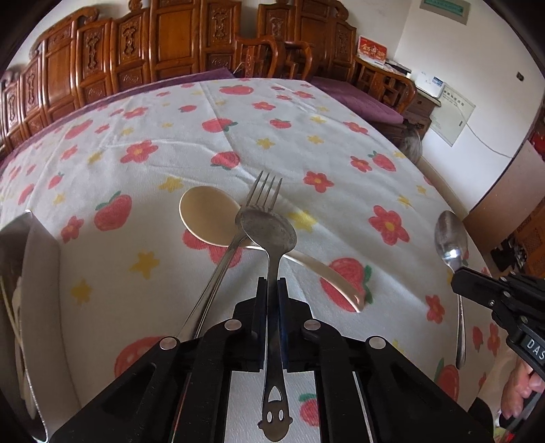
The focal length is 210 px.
which is deeper the point at (283, 87) or the point at (146, 283)
the point at (283, 87)
which is deeper the point at (248, 369) or the point at (376, 285)
the point at (376, 285)
which is deeper the point at (301, 389) or the point at (248, 83)
the point at (248, 83)
Estimate the camera's range to the point at (340, 96). Roughly is fine. Spell it out.
seven hundred twenty-nine millimetres
Kindly provide the distance between the point at (248, 369) and the point at (376, 285). Roughly is fine. Spell it out.
one hundred forty-six millimetres
